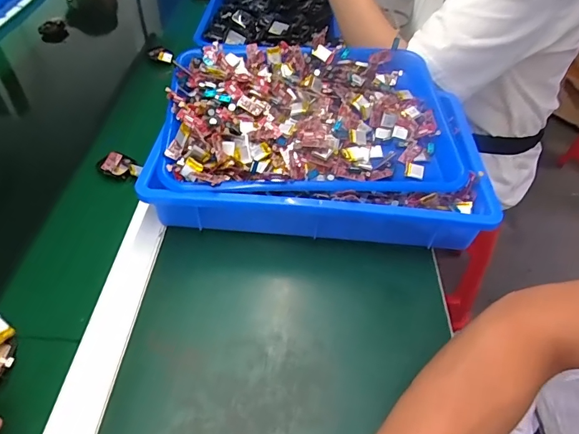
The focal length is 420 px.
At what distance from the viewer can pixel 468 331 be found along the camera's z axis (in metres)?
0.357

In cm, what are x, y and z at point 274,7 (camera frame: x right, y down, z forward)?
(-2.9, -41.0, 83.3)

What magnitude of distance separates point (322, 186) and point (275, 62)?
0.219 m

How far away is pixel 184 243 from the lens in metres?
0.462

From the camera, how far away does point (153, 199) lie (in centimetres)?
42.5

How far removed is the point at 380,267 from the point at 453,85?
0.321 metres

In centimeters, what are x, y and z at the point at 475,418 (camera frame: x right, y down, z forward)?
(13.3, 14.4, 30.3)

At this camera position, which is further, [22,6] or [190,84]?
[22,6]

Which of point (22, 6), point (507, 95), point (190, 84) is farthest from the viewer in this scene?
point (22, 6)

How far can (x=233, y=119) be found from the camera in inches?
19.02

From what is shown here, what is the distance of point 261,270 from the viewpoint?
443 millimetres

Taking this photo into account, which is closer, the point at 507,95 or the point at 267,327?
the point at 267,327

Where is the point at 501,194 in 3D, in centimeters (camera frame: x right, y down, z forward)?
(39.4, -4.2, 78.7)

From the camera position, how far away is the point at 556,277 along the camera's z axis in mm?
1496

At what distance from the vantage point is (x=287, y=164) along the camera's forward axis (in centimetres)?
44.2

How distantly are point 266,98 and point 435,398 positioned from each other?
1.218 feet

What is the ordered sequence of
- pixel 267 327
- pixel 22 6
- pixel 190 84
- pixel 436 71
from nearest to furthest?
pixel 267 327 → pixel 190 84 → pixel 436 71 → pixel 22 6

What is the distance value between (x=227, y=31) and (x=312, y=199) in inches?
17.49

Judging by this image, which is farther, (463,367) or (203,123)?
(203,123)

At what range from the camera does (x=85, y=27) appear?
1632 mm

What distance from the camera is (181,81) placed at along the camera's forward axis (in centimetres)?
51.3

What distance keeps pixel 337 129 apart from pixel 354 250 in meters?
0.141

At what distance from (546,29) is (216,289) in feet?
1.887
